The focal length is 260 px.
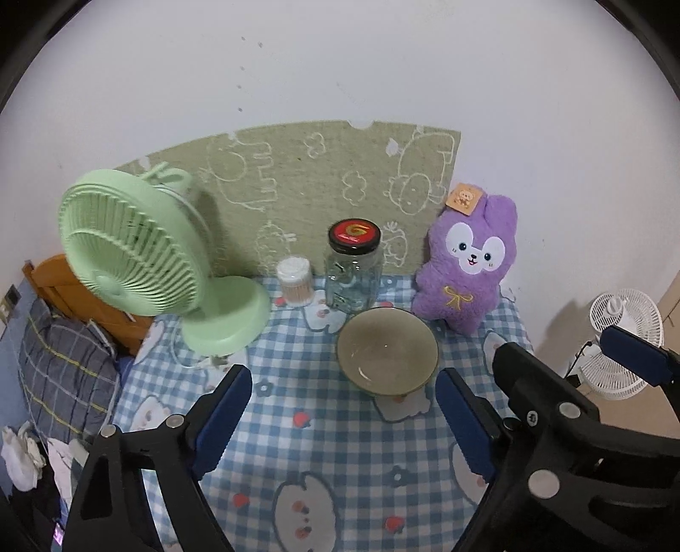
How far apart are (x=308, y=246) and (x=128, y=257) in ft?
1.01

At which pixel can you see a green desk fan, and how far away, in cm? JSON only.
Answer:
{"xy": [140, 263], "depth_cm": 18.0}

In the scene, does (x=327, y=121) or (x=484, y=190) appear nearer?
(x=327, y=121)

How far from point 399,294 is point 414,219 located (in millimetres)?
135

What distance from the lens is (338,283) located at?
0.37 meters

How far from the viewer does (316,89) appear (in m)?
0.26

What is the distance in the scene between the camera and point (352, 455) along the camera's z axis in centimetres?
28.0

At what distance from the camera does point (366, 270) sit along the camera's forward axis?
0.36 metres

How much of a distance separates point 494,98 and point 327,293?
1.286 feet

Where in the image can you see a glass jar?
(353,268)

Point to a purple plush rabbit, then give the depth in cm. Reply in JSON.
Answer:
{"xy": [466, 272], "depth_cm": 33.9}

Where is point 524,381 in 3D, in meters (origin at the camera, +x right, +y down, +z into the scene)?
(0.060, 0.028, 0.069)

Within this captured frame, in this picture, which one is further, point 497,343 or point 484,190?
point 497,343

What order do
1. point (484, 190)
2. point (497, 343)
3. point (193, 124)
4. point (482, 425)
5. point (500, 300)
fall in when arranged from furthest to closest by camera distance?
point (500, 300) → point (497, 343) → point (484, 190) → point (193, 124) → point (482, 425)

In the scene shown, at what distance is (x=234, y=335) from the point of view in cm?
38.5

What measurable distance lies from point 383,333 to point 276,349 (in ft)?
0.54

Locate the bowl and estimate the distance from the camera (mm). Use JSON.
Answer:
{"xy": [388, 356], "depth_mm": 346}

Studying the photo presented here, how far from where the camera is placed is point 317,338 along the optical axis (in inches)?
15.80

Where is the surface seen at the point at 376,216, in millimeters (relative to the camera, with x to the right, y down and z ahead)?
(53, -127, 399)

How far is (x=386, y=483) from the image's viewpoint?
0.25 meters

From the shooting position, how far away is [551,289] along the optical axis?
49.1 centimetres
